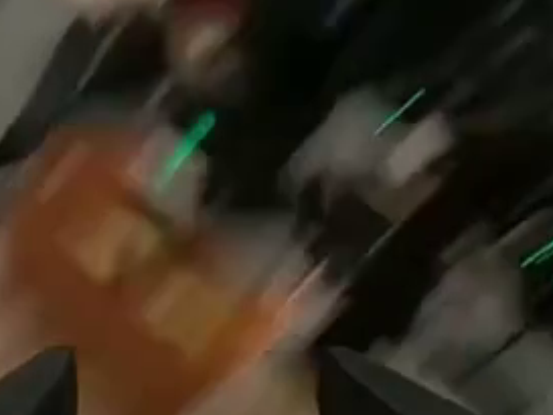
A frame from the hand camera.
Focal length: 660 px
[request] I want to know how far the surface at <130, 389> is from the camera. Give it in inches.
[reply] 22
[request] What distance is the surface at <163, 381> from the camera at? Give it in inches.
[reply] 22
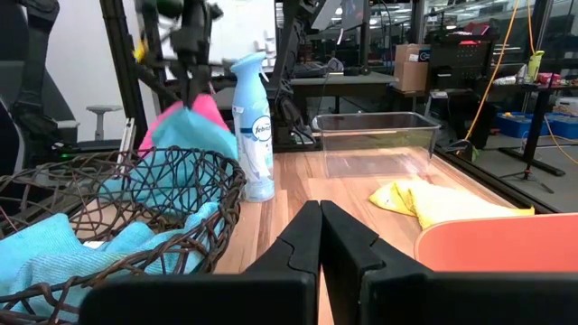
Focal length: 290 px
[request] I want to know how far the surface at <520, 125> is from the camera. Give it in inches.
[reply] 147
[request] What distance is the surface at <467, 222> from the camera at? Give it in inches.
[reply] 9
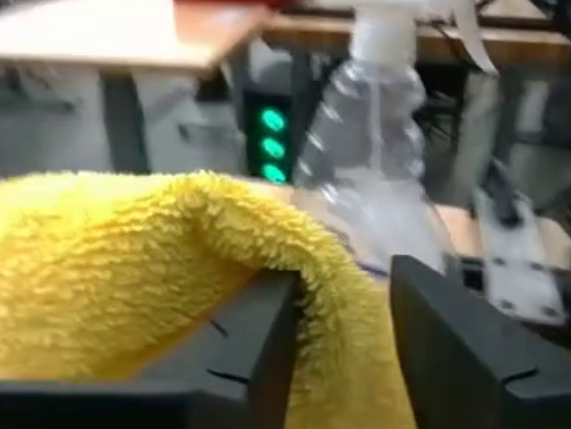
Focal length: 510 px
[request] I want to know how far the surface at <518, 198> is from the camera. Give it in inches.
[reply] 19
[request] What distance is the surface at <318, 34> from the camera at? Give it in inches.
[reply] 52
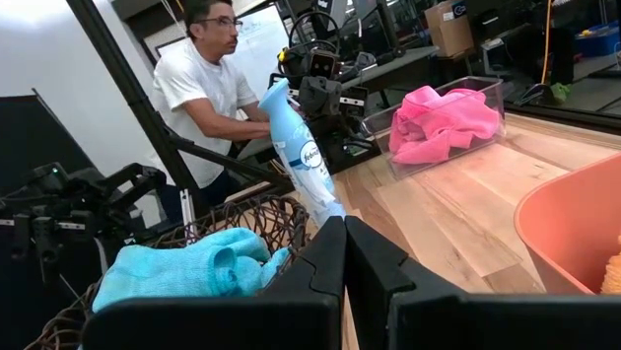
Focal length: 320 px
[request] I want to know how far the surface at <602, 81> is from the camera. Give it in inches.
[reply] 110
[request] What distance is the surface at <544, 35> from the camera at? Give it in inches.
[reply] 87
